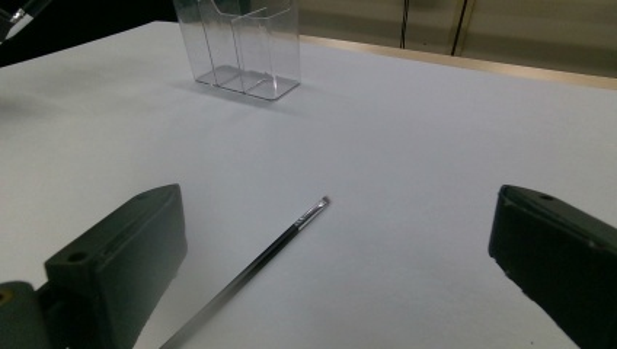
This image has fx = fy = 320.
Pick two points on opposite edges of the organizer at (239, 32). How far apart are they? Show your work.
Real size ≈ 13.3 cm
Edges: (186, 50), (299, 50)
Size in the image = 299 − 186 = 113 px
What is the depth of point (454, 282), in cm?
17.1
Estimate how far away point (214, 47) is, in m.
0.341
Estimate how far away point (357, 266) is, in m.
0.181
